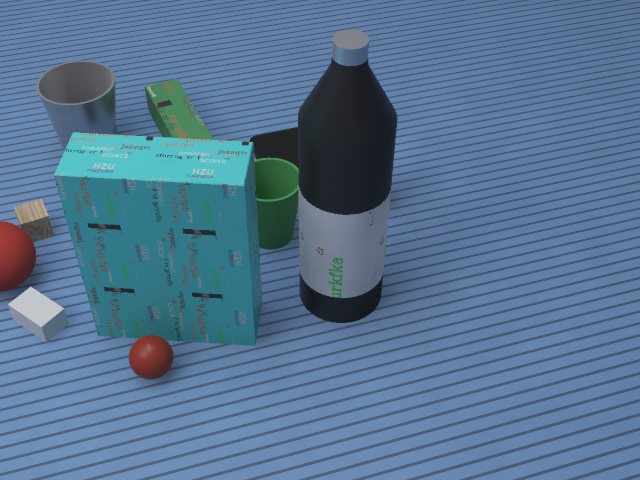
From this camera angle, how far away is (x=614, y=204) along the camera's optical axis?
1.023 m

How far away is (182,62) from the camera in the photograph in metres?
1.225

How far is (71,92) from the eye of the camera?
1067mm

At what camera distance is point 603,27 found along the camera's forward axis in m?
1.302

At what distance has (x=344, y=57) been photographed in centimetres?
69.6

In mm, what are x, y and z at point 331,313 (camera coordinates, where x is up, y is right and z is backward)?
(-76, 12, -881)

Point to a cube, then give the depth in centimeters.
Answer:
[34, 220], 94.8 centimeters

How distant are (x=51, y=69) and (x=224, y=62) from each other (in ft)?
0.891

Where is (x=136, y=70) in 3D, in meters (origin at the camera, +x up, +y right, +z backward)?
(0.239, -0.259, -1.209)

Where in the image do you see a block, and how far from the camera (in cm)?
[38, 314], 86.2 cm

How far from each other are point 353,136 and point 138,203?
0.633 feet

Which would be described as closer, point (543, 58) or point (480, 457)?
point (480, 457)

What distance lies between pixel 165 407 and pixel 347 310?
0.205m

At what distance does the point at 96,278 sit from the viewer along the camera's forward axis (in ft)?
2.660

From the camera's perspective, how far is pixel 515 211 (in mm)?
1012

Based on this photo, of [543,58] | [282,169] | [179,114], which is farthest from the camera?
[543,58]

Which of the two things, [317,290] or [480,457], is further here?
[317,290]

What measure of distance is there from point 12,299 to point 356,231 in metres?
0.383

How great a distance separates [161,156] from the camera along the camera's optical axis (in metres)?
0.739
